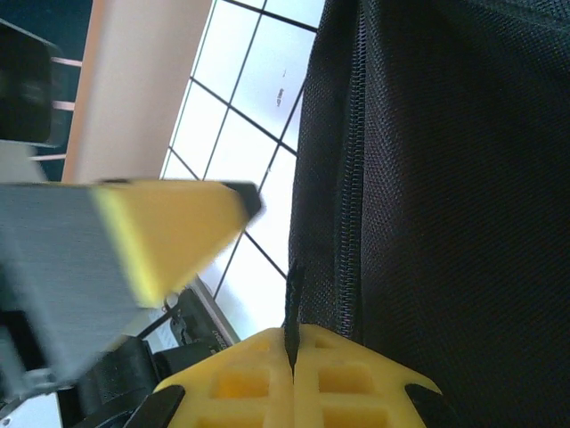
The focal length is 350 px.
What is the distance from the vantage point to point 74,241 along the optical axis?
93 millimetres

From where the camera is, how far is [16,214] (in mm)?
92

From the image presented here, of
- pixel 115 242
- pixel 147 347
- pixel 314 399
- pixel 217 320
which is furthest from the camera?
pixel 217 320

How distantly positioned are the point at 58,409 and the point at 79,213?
11.10 inches

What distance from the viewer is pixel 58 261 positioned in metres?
0.094

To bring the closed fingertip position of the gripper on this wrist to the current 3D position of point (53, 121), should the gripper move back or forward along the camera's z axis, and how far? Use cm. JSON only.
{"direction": "forward", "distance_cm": 6.3}

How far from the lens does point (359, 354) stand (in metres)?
0.073

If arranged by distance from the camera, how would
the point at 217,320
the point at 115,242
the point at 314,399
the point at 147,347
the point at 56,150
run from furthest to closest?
1. the point at 56,150
2. the point at 217,320
3. the point at 147,347
4. the point at 115,242
5. the point at 314,399

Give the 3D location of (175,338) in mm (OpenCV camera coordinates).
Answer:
(-140, 155, 451)

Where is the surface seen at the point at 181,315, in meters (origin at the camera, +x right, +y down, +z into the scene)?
(-0.130, 0.122, 0.440)

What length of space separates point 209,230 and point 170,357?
0.299 metres

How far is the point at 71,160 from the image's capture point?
1.591 feet

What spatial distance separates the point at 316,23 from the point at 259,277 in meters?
0.238

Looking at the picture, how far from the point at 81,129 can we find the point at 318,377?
51.3 centimetres

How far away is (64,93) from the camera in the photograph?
436 millimetres

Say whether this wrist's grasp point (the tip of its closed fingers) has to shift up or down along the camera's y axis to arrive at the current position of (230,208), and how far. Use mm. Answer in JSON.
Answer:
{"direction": "up", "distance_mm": 37}

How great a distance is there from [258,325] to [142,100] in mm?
350

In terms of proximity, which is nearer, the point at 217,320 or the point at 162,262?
the point at 162,262

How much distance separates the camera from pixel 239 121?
14.96 inches

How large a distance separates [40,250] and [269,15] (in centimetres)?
33.3

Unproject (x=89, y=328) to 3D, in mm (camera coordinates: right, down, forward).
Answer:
(-54, 31, 97)

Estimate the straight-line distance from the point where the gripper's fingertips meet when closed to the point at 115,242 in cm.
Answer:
5.5

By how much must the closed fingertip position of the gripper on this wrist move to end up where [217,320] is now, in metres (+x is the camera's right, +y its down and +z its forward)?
(-0.079, 0.083, 0.309)

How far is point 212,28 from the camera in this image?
16.64 inches

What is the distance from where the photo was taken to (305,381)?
6.4 centimetres

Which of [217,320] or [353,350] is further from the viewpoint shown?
[217,320]

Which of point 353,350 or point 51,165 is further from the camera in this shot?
point 51,165
